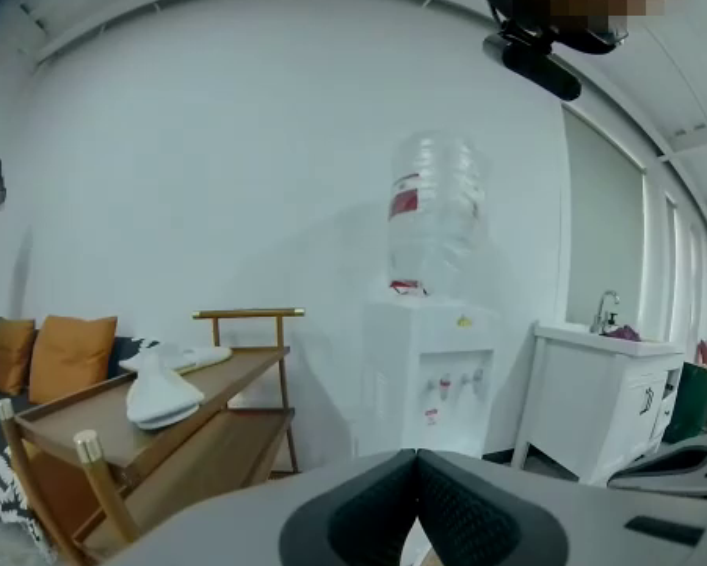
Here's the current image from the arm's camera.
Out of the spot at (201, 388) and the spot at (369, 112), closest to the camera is the spot at (201, 388).
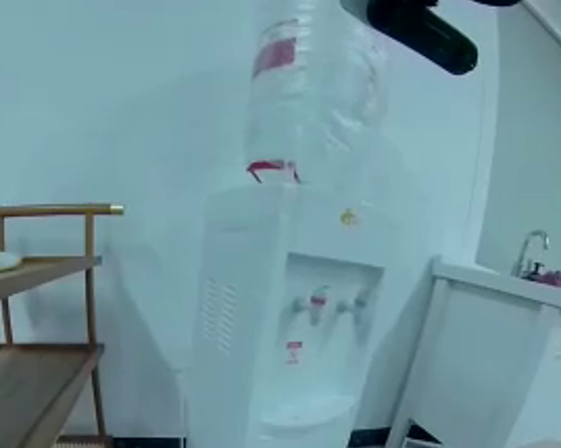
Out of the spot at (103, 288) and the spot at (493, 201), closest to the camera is the spot at (103, 288).
